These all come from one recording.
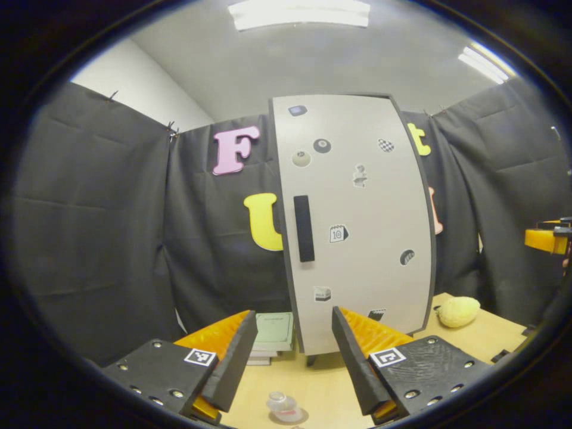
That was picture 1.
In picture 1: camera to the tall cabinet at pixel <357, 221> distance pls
441 millimetres
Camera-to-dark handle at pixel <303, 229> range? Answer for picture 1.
450 millimetres
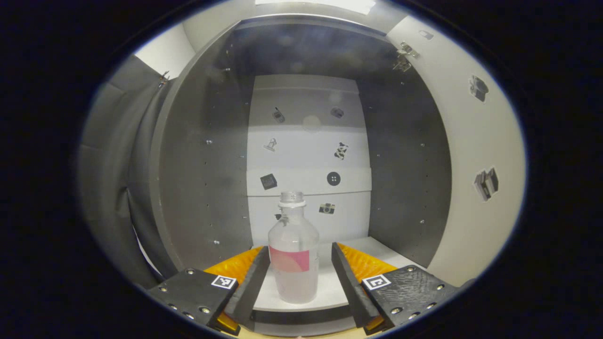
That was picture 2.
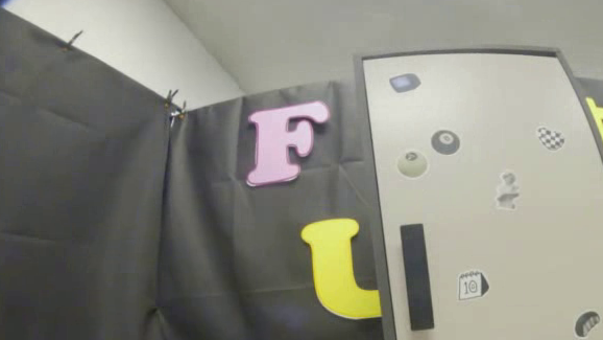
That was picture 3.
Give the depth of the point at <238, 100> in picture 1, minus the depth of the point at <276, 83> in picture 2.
1727 millimetres
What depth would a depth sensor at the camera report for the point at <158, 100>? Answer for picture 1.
1249 millimetres
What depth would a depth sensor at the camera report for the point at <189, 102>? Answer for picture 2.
126 millimetres
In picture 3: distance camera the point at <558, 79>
482 millimetres
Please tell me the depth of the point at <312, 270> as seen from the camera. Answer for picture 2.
148 millimetres
